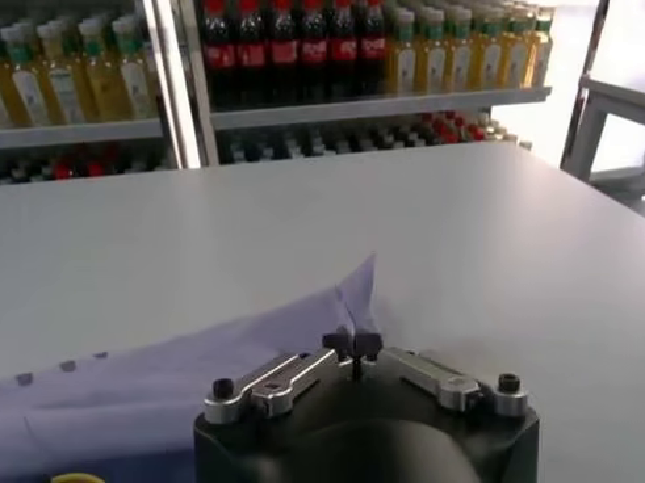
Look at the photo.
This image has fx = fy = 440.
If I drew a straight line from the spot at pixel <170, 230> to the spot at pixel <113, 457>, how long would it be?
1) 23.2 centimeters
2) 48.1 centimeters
1) 23.2 centimeters
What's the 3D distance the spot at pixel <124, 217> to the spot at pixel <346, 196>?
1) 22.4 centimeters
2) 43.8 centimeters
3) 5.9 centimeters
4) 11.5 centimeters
1) 22.4 centimeters
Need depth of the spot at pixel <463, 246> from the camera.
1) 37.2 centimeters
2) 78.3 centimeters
1) 37.2 centimeters
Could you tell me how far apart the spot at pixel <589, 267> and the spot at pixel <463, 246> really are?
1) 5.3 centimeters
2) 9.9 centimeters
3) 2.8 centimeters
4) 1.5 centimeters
2) 9.9 centimeters
